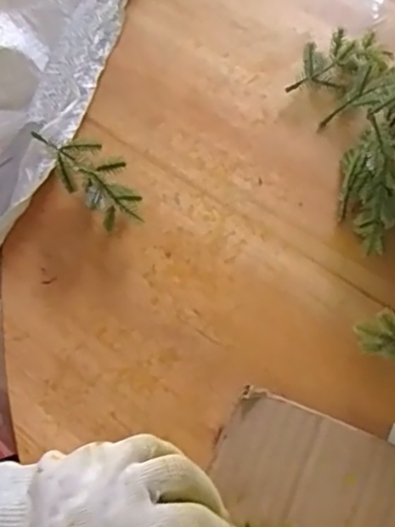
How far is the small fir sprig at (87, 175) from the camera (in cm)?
40.7
